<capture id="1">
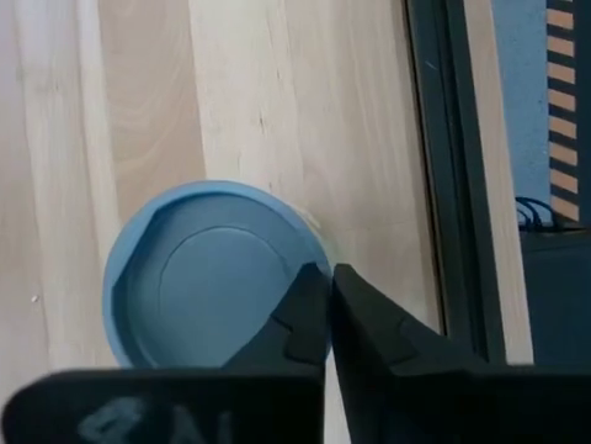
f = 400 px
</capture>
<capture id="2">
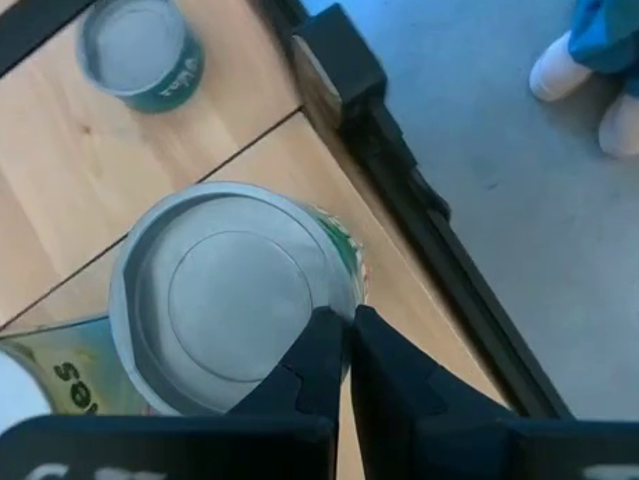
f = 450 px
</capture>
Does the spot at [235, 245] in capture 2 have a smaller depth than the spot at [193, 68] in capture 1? Yes.
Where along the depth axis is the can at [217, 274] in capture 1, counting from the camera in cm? 11.3 cm.
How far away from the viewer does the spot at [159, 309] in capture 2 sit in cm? 12.1 cm.
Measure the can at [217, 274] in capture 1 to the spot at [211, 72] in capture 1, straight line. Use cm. 11.2 cm.
